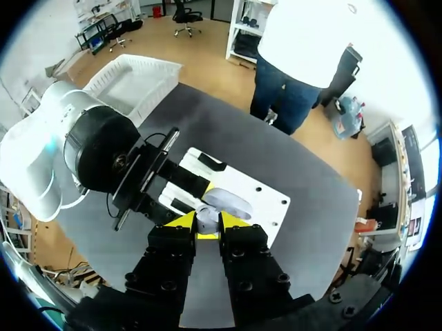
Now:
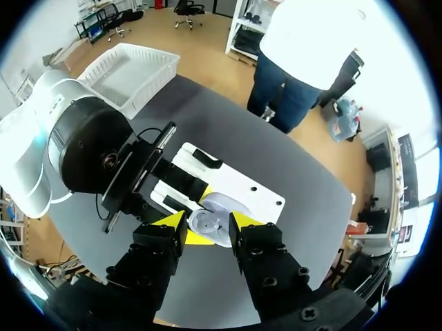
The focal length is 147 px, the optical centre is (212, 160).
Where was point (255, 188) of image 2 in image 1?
[260, 188]
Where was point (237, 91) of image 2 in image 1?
[240, 95]
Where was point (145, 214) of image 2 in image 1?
[152, 211]
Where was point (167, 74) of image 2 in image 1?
[170, 83]
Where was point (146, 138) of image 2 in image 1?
[152, 143]
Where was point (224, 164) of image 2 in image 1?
[228, 166]
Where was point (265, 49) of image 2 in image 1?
[263, 52]
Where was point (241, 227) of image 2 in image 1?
moved
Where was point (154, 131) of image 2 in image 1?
[159, 136]
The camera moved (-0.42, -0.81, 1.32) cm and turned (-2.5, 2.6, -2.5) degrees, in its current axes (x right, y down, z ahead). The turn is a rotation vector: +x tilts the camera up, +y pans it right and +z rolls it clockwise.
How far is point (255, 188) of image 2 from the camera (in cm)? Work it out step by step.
Same point in image 1: (260, 188)
Lens distortion: small
Corrected for the turn = (260, 188) rotated by (2.5, -2.6, 2.5) degrees = (251, 183)
Parallax in y = 183 - 188 = -5 px, too small to triangulate
Estimated depth ≈ 33.2 cm
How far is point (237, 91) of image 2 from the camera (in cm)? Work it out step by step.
Same point in image 1: (240, 95)
Lens distortion: too large to triangulate
Estimated depth ≈ 141.2 cm
